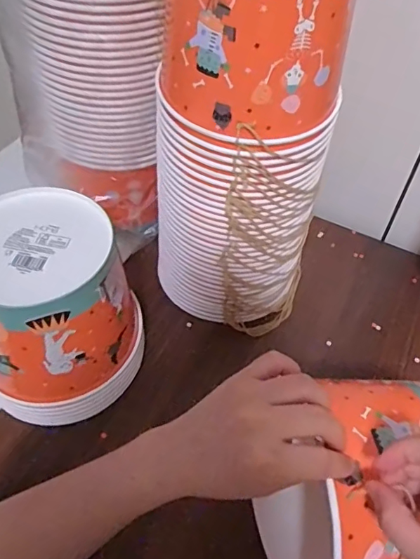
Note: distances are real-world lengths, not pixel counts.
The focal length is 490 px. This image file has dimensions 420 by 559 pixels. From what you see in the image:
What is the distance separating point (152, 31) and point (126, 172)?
0.148m

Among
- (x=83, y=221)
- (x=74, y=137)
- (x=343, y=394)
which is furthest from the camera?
(x=74, y=137)

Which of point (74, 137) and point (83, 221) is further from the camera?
point (74, 137)

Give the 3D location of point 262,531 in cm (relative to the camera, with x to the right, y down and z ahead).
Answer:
(4.5, 21.3, 43.2)

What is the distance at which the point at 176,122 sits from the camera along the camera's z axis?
39.7 cm

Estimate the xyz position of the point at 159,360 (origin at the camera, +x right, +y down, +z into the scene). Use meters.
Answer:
(-0.055, 0.086, 0.537)

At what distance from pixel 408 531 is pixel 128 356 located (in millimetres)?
290

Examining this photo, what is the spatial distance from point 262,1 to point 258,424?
262 mm

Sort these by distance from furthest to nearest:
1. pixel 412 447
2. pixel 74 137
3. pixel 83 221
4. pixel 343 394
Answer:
pixel 74 137
pixel 83 221
pixel 343 394
pixel 412 447

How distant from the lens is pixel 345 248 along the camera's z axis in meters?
0.660

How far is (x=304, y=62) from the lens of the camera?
332 mm

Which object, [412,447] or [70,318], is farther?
[70,318]

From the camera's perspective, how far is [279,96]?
1.139ft

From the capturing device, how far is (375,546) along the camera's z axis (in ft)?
1.067

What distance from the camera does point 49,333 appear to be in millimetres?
388

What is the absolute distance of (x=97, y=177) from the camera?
0.530 meters

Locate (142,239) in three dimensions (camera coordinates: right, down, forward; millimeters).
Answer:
(-86, -52, 631)

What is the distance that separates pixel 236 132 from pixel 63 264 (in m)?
0.173

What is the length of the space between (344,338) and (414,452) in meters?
0.284

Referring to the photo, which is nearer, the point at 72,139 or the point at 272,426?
the point at 272,426

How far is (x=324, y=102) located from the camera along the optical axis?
0.377m

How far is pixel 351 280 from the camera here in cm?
62.2

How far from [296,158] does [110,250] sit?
0.558 feet
